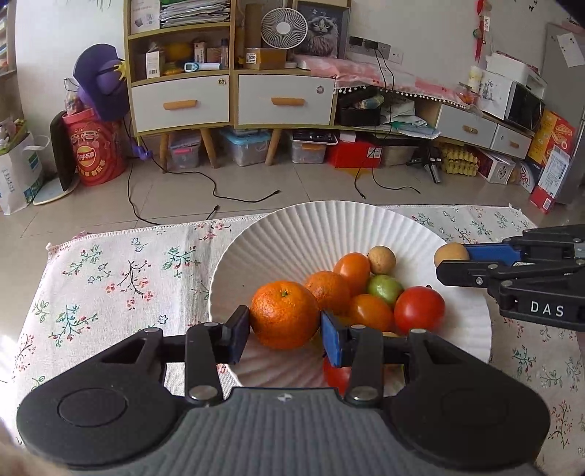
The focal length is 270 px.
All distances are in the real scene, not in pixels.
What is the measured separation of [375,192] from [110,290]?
97.4 cm

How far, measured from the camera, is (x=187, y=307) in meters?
0.203

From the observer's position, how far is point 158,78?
2.372 ft

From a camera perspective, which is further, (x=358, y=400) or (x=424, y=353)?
(x=424, y=353)

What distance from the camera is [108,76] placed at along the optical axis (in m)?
0.688

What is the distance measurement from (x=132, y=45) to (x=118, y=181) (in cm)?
56.5

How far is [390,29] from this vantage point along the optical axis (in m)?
0.909

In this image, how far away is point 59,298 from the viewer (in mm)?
196

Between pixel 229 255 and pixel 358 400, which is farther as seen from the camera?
pixel 229 255

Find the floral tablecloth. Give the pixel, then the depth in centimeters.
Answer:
(110,278), 22.1 centimeters

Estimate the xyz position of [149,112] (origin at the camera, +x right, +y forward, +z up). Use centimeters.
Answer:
(-47.9, 79.4, 49.2)

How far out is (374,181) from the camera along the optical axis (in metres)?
1.056

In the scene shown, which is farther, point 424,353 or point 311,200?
point 311,200

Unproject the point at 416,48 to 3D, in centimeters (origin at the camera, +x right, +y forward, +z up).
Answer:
(67.3, 97.8, 102.5)

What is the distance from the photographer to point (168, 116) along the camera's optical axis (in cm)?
82.7

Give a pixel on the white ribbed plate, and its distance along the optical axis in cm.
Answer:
(311, 234), 23.7 cm

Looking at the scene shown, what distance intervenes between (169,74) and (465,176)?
153.7cm

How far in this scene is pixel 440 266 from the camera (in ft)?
0.544

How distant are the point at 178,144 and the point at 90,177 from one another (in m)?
0.423
